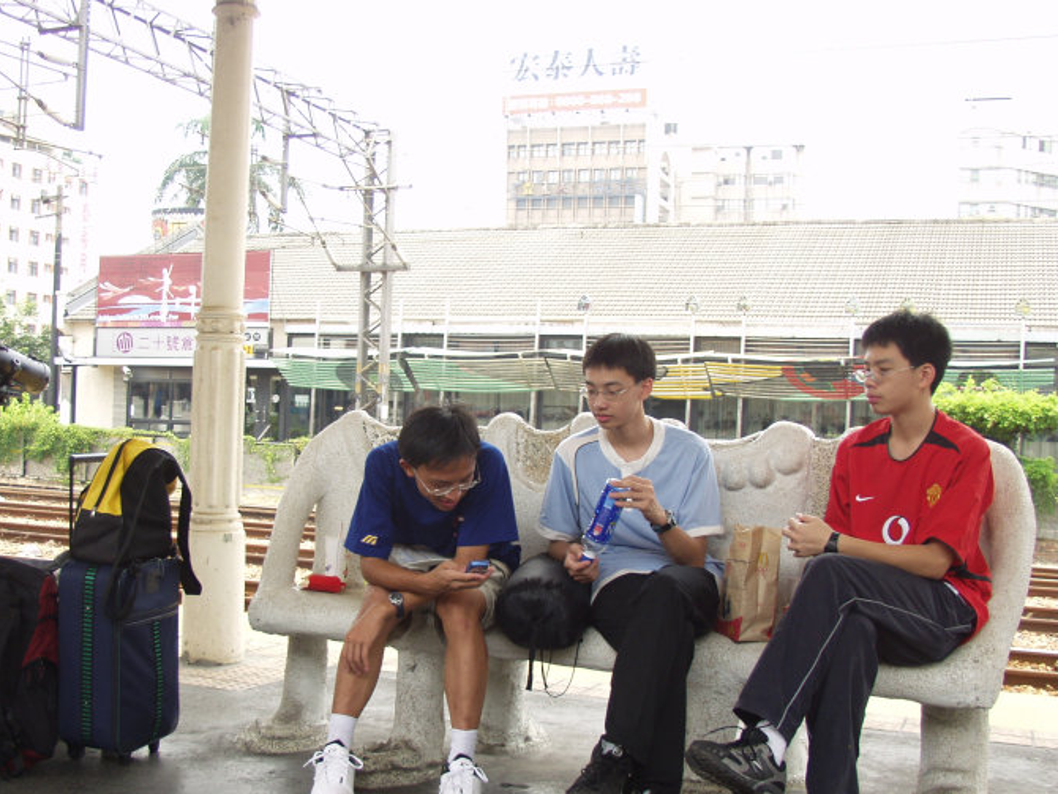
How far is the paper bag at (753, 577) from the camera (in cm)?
348.4
